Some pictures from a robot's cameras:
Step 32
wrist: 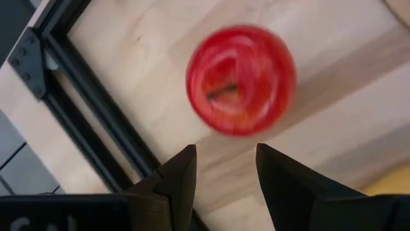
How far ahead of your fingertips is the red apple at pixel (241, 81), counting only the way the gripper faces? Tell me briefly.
The red apple at pixel (241, 81): 3.7 cm.
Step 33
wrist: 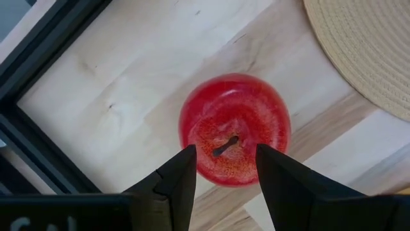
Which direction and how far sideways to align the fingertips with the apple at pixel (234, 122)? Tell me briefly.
From here, 0.6 cm right.
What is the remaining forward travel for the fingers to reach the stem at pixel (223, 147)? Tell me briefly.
About 1.8 cm.
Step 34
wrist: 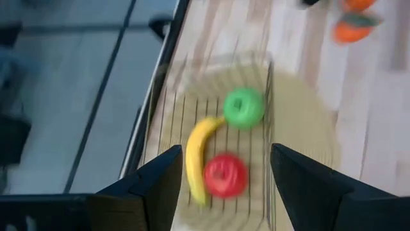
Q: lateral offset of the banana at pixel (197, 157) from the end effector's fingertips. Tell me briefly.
Estimate: 3.0 cm left.
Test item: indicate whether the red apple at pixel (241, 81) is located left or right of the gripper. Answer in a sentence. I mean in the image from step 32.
That's right.
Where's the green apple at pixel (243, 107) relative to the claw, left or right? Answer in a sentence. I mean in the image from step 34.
That's right.
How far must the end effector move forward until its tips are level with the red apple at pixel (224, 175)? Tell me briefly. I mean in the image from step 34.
Looks like 20.2 cm.
